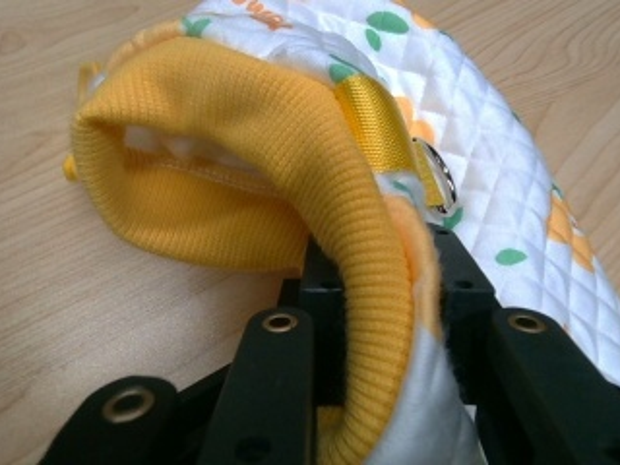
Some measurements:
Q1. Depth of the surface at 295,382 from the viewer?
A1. 5.8 centimeters

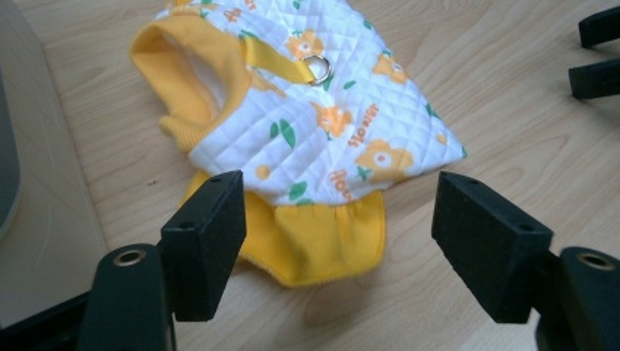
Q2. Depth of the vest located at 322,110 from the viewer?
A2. 19.0 centimeters

